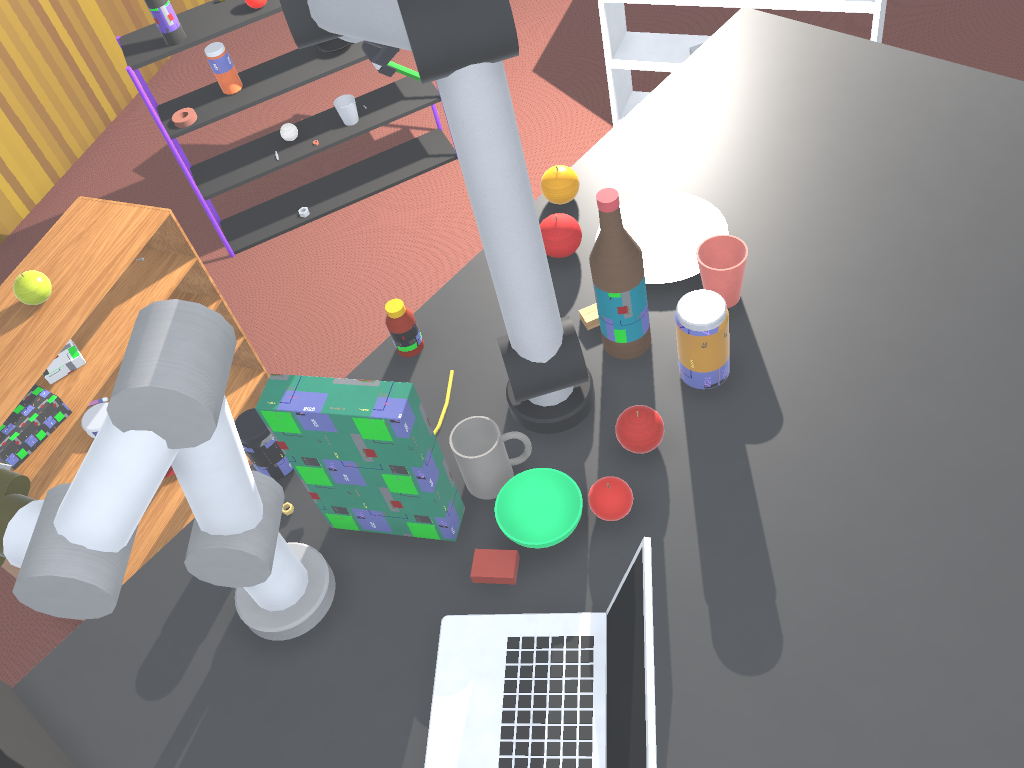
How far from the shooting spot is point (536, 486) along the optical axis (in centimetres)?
139.0

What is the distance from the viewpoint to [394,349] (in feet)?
5.34

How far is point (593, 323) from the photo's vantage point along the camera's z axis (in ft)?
5.15

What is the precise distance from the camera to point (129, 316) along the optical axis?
2.30 metres

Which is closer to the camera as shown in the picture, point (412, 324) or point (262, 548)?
point (262, 548)

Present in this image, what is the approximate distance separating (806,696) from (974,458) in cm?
41.1

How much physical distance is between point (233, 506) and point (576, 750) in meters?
0.49

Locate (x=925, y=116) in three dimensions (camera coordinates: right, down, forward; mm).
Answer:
(734, -475, 1743)

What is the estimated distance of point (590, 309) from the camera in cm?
157.8

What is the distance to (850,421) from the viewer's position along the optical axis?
4.536ft

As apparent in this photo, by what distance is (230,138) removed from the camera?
12.285ft

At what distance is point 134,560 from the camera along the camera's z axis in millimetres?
2416

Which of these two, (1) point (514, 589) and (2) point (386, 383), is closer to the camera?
(2) point (386, 383)

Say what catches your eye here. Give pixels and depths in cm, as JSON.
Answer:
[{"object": "block", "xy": [495, 566], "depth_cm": 131.8}, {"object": "plate", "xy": [670, 232], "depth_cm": 167.3}]

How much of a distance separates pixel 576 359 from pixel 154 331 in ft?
2.00

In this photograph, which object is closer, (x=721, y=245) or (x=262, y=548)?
(x=262, y=548)

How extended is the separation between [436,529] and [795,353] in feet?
1.95

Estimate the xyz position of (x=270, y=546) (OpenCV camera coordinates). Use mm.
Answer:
(-294, 198, 1197)
